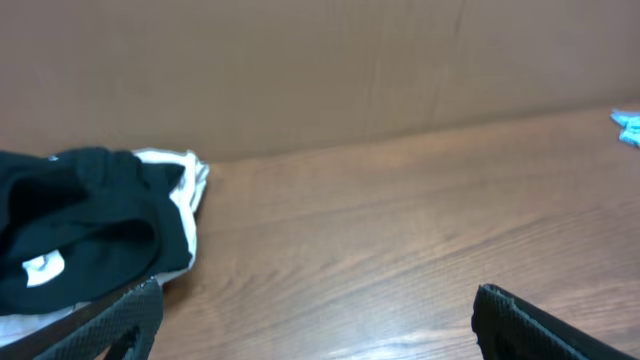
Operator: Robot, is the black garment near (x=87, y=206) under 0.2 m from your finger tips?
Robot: no
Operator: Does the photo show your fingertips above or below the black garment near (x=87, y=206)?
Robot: below
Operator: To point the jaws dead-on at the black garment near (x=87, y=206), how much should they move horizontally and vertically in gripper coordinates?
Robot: left: 0.246 m, down: 0.101 m
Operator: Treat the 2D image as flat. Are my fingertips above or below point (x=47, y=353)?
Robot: above
